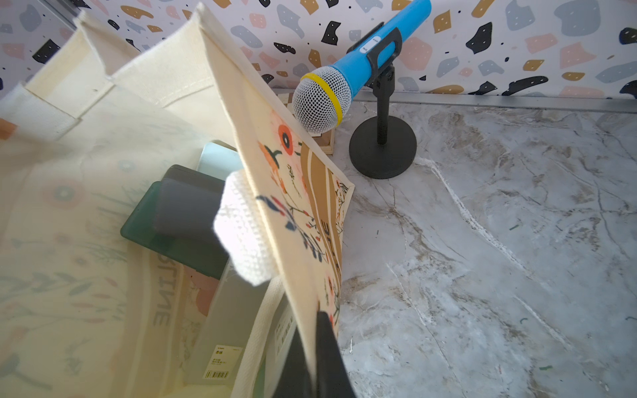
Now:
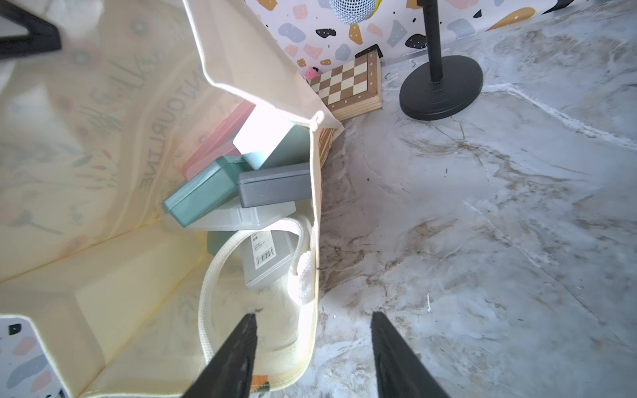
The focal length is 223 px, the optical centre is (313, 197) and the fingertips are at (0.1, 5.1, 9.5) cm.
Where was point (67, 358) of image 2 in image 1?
out of view
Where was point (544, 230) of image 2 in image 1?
[433, 297]
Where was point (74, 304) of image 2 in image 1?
out of view
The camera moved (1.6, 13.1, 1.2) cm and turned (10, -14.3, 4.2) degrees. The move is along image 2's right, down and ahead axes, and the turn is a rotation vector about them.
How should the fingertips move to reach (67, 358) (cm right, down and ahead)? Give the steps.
Same point in image 1: out of view, so can't triangulate
Estimated depth ≈ 15.2 cm
Right of the camera ≈ -16.8 cm
Down from the camera ≈ 10.2 cm
Offset = (right, down, depth) − fingertips = (-16.8, 10.2, 15.2) − (0.1, 5.1, 9.5) = (-16.9, 5.1, 5.7) cm
Between the fingers? no
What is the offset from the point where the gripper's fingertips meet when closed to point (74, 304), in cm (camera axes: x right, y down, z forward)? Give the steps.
Same point in image 1: out of view, so can't triangulate
Estimated depth ≈ 17.6 cm
Right of the camera ≈ -18.9 cm
Down from the camera ≈ 7.9 cm
Offset = (right, down, depth) − fingertips = (-18.9, 7.9, 17.6) − (0.1, 5.1, 9.5) = (-19.0, 2.8, 8.1) cm
Between the fingers? no
